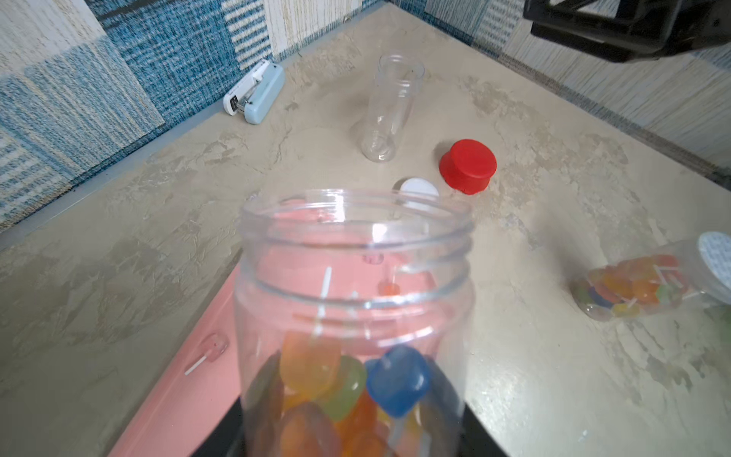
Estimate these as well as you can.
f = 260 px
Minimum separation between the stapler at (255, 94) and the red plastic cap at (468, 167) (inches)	9.9 inches
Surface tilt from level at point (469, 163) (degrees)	6°
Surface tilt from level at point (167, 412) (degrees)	1°
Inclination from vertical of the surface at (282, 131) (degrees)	90°
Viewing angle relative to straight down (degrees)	27°
